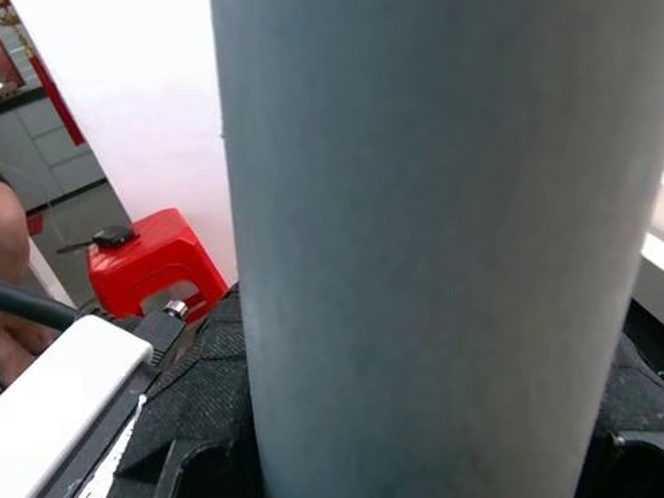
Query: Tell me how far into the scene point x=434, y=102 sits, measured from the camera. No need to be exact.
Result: approx. 0.04 m
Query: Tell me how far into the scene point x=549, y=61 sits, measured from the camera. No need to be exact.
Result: approx. 0.04 m
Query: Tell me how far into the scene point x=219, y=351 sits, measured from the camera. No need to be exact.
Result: approx. 0.07 m
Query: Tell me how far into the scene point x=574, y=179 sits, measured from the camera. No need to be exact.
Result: approx. 0.05 m
